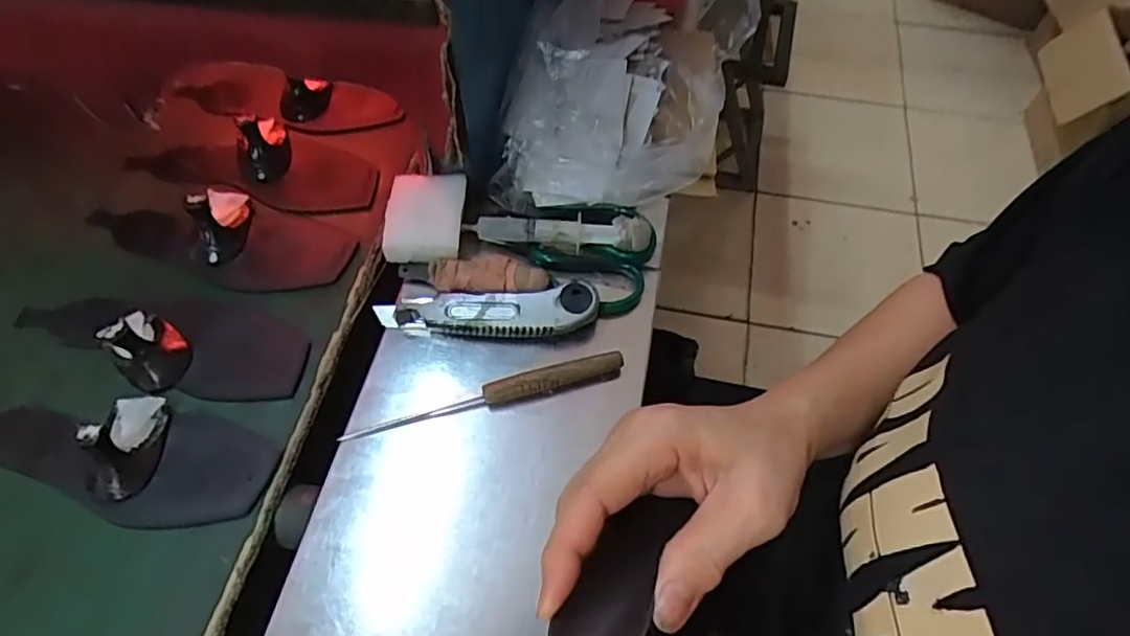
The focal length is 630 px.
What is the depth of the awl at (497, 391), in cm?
43.2
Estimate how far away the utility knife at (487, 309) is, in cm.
46.0
